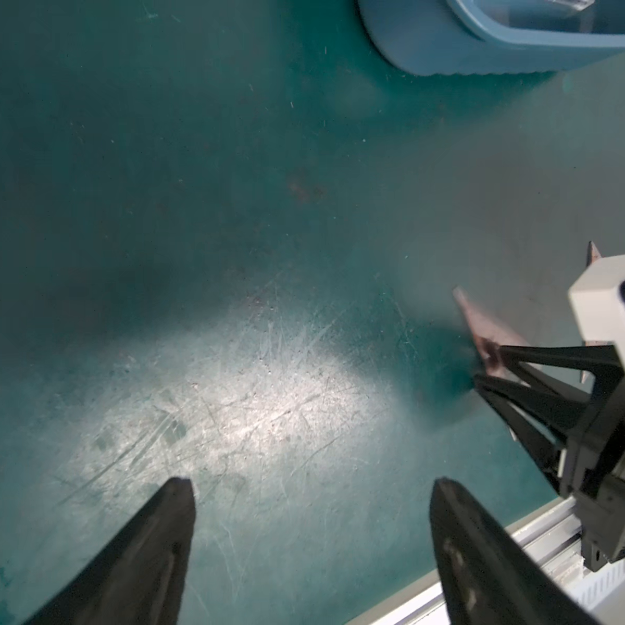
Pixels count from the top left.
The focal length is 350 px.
1. the 3d offset from hand to the blue storage box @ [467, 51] in hand frame
[centimeters] Roughly is fine. Number only. Use signs: + is right and up and forward.
[+8, +11, +15]
